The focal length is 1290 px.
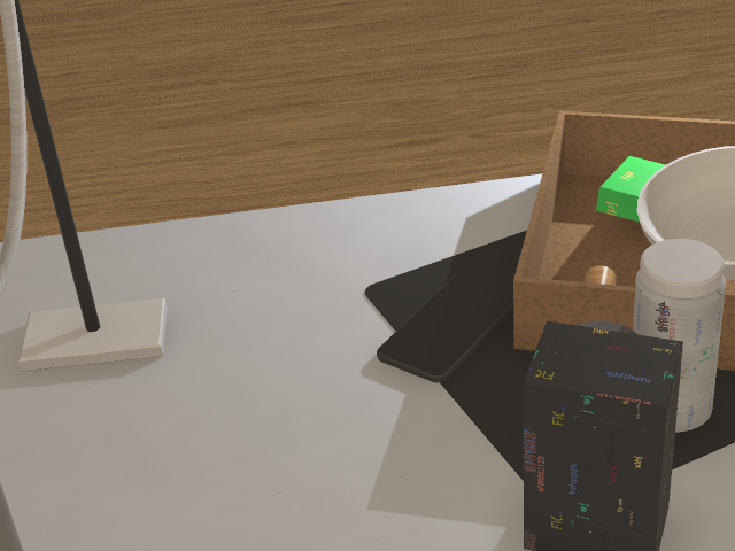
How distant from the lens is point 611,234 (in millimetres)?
1272

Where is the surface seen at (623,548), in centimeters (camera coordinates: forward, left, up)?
(92.0, -18.2, -19.5)

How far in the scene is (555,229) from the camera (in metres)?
1.288

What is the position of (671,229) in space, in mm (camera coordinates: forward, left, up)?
(1186, -280, 43)

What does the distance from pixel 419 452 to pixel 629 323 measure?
21.4cm

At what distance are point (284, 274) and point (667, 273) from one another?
0.429 m

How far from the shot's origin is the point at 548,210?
1.258 meters

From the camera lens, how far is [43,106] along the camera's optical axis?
105.8cm

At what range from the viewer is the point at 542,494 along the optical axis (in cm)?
91.6

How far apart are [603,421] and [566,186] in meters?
0.531

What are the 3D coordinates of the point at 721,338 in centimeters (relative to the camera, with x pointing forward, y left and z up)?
(108.3, -29.8, -5.3)

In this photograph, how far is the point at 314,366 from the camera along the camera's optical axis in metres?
1.149

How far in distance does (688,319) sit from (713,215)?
26.0 centimetres

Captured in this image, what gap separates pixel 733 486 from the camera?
0.994 metres

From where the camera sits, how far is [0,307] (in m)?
1.259

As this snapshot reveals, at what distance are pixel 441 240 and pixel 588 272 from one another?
0.171 meters

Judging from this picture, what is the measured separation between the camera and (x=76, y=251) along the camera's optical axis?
3.739 ft

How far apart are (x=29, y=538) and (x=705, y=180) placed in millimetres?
681
